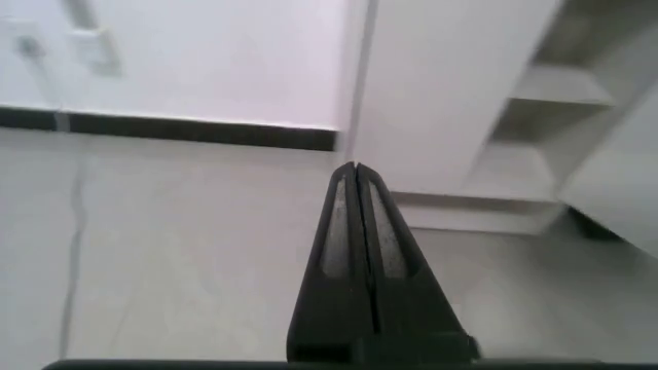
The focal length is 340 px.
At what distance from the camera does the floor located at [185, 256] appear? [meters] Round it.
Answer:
The camera is 0.60 m from the floor located at [185, 256].
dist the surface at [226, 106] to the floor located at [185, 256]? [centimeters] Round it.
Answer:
It comes to 32 cm.
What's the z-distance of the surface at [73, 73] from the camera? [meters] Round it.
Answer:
It's about 0.65 m away.
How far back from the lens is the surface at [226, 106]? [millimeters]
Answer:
705 mm from the camera.
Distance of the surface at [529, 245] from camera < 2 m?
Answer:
yes
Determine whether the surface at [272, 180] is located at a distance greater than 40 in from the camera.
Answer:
no
